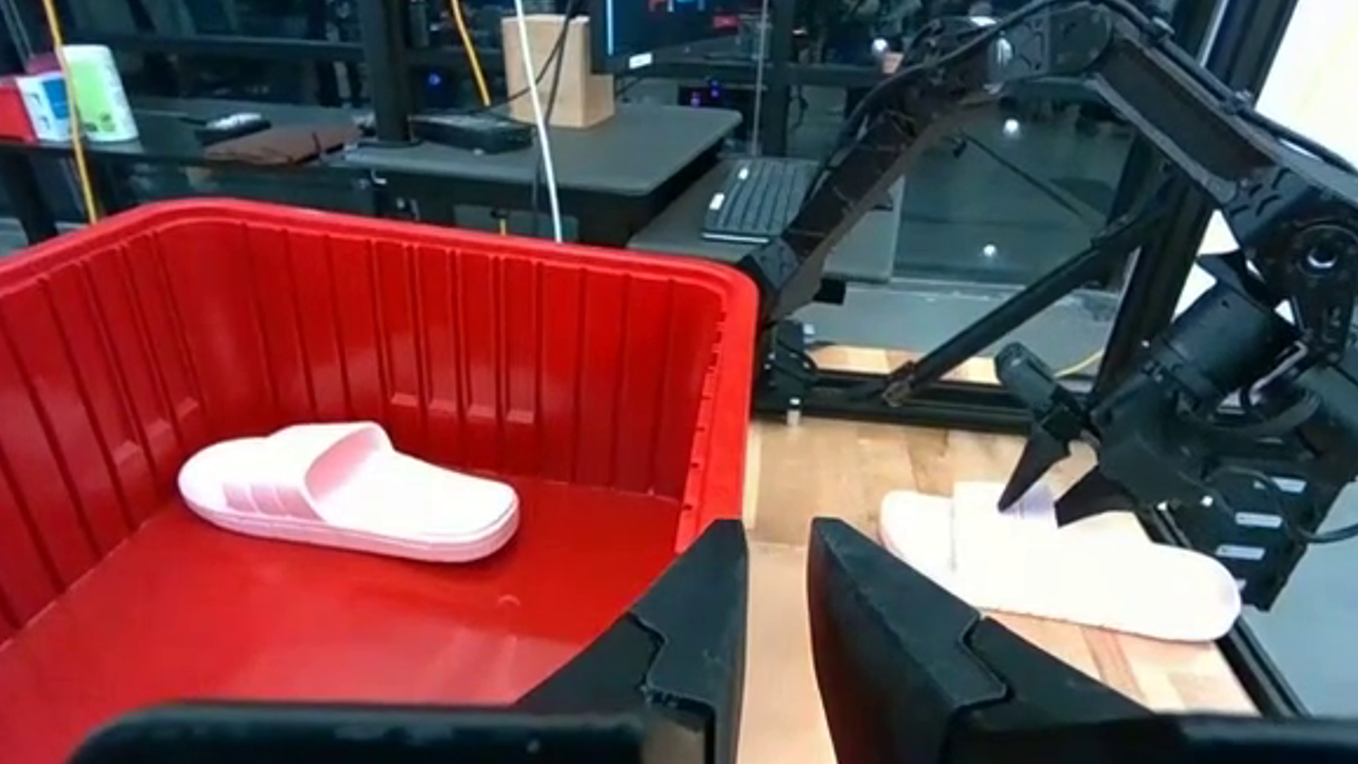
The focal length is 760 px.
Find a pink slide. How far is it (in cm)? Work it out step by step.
Pixel: (318, 485)
Endpoints: (186, 460), (518, 510)
Span in the image = √((518 - 186)² + (510 - 460)²) = 336 px
Actual span ≈ 24.4 cm
Distance from the camera = focal length · actual span / span in the image = 760 · 24.4 / 336 = 55.2 cm
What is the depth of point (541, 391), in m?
0.595
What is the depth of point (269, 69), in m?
3.305
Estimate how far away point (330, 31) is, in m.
3.259
